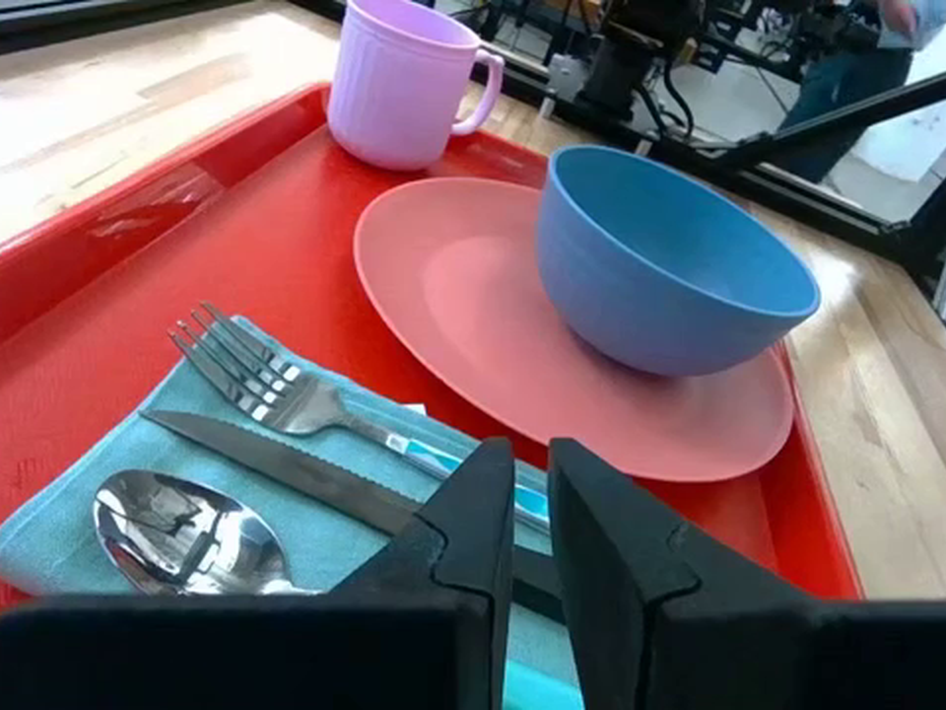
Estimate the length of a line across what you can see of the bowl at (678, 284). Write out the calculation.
Actual size ≈ 12.0 cm
Edges: (541, 213), (784, 335)
Size in pixels = sqrt((784 - 541)^2 + (335 - 213)^2) = 272 px
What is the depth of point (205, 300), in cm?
28.0
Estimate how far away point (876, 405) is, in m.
0.423
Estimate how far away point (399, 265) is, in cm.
32.2
